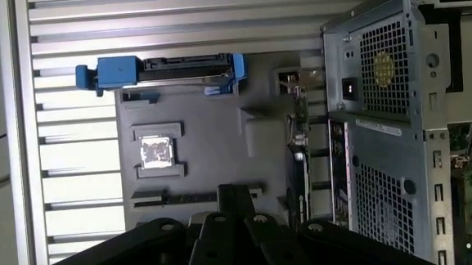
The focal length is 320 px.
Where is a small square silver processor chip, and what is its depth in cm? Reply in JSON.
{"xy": [156, 149], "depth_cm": 35.9}
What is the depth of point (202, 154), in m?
0.37
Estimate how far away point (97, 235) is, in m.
0.38
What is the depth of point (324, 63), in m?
0.38
